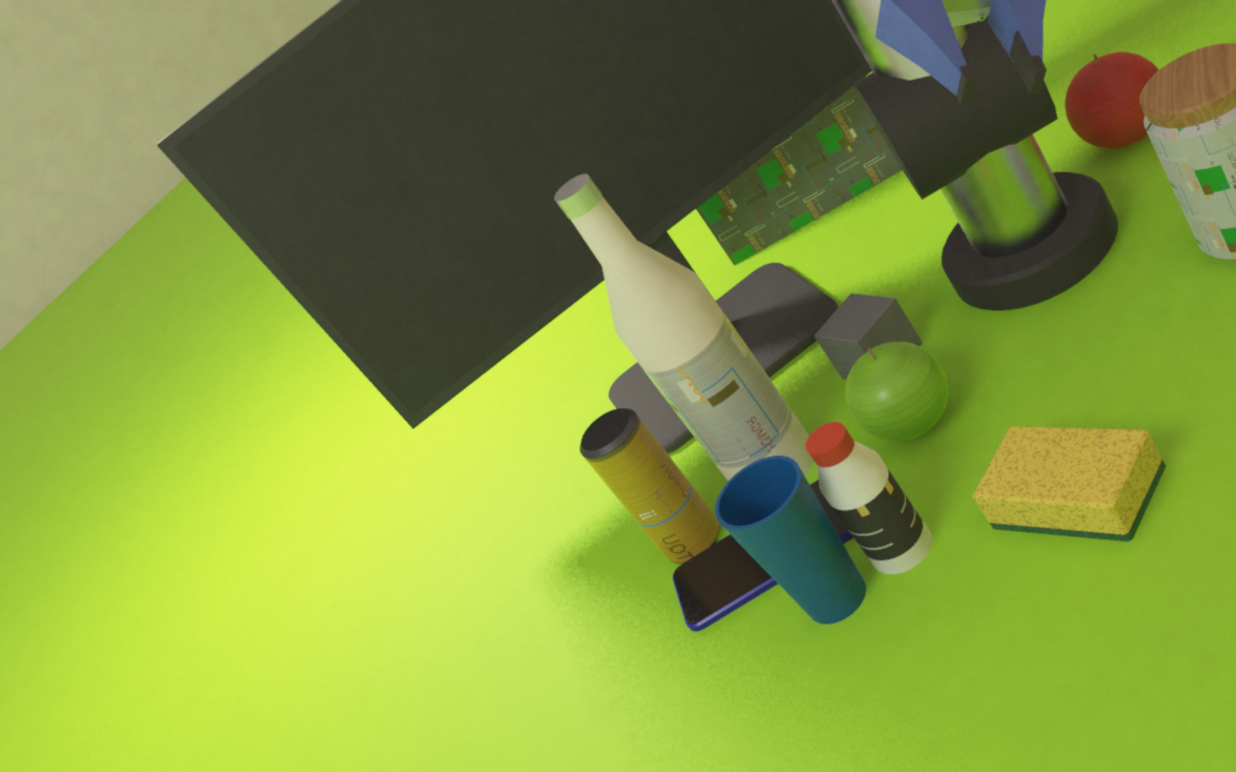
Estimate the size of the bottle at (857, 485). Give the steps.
Actual size ~ 12.2 cm
Edges: (817, 427), (914, 566)
Size in pixels = sqrt((914 - 817)**2 + (566 - 427)**2) = 169 px
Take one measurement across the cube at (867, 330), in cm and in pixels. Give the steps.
Actual size ~ 7.2 cm
Edges: (827, 355), (902, 309)
Size in pixels = sqrt((902 - 827)**2 + (355 - 309)**2) = 88 px
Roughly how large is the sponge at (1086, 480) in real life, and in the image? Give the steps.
Actual size ~ 10.7 cm
Edges: (985, 472), (1155, 487)
Size in pixels = sqrt((1155 - 985)**2 + (487 - 472)**2) = 171 px
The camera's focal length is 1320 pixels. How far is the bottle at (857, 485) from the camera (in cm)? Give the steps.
Distance from the camera = focal length * actual size / size in pixels = 1320 * 12.2 / 169 = 95.3 cm
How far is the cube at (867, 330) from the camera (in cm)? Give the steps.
Distance from the camera = focal length * actual size / size in pixels = 1320 * 7.2 / 88 = 108.0 cm
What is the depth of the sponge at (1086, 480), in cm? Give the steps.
Distance from the camera = focal length * actual size / size in pixels = 1320 * 10.7 / 171 = 82.6 cm
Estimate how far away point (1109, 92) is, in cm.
109.6
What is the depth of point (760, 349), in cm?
121.9
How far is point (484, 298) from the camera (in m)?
1.17
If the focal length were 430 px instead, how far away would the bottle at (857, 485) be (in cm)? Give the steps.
Distance from the camera = focal length * actual size / size in pixels = 430 * 12.2 / 169 = 31.0 cm
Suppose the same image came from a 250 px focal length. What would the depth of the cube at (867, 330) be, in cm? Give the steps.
Distance from the camera = focal length * actual size / size in pixels = 250 * 7.2 / 88 = 20.5 cm
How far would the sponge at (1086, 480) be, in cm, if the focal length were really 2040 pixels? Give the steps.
Distance from the camera = focal length * actual size / size in pixels = 2040 * 10.7 / 171 = 127.6 cm
